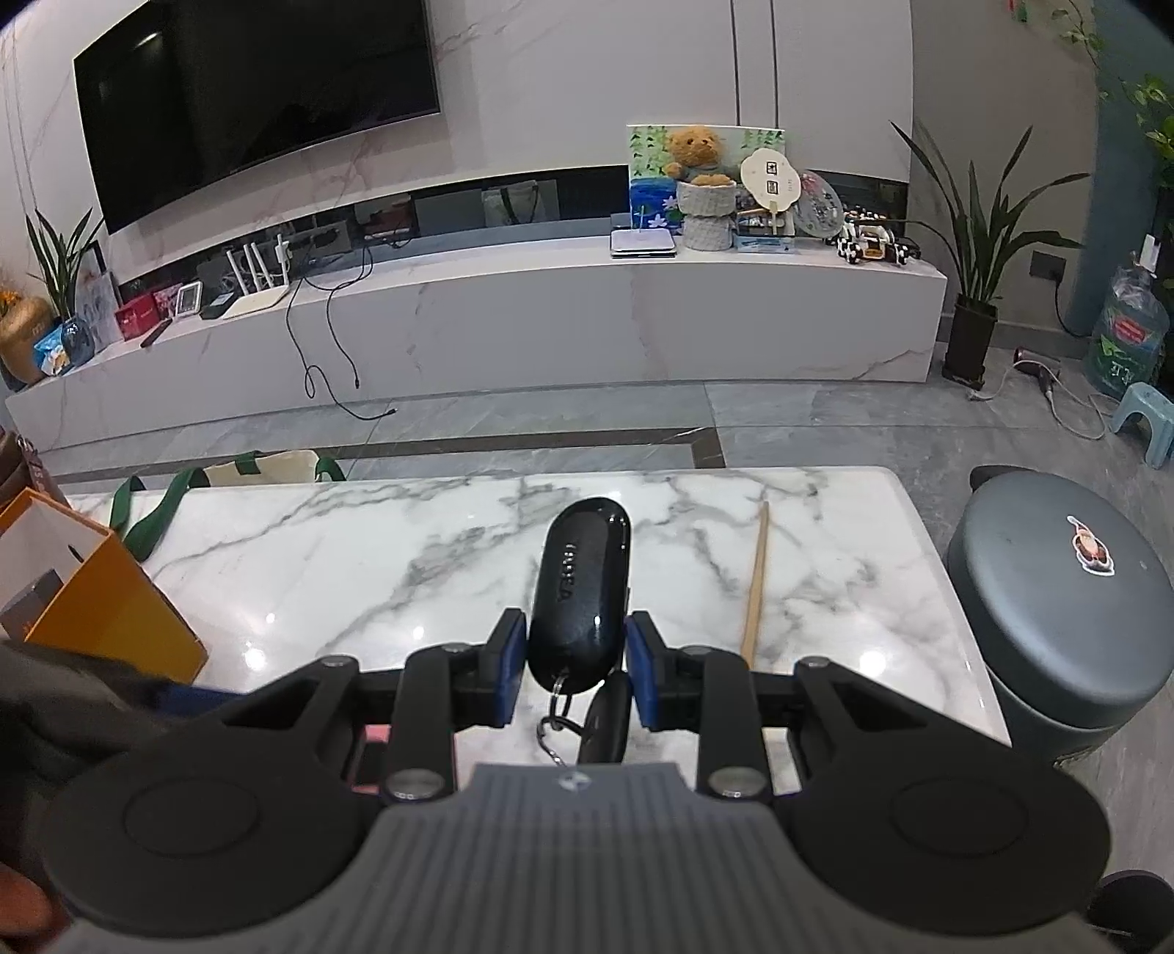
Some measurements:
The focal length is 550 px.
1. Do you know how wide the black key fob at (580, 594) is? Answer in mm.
About 24 mm
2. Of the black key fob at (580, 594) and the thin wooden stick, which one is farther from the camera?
The thin wooden stick
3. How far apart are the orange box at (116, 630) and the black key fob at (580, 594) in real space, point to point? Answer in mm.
About 284 mm
